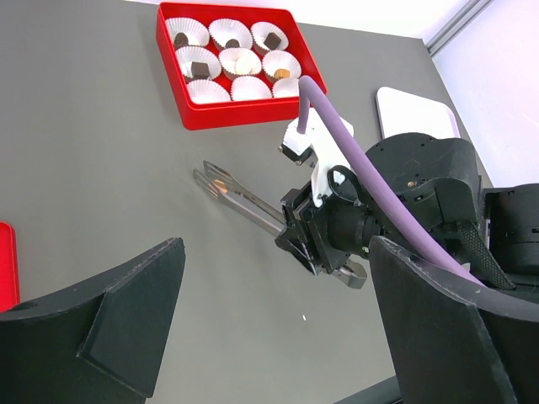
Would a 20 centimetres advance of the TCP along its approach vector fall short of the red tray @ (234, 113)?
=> yes
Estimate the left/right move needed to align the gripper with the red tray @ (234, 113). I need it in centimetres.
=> left 6.6 centimetres
